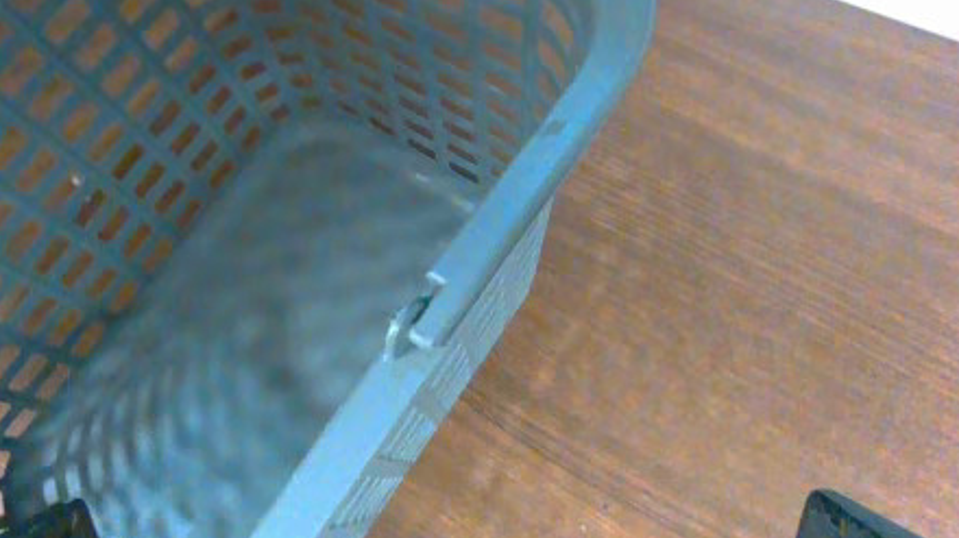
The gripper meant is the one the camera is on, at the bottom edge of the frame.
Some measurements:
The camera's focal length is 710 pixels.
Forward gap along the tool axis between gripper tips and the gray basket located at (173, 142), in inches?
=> 15 in
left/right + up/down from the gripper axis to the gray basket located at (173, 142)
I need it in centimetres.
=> 18 cm to the left / 5 cm down
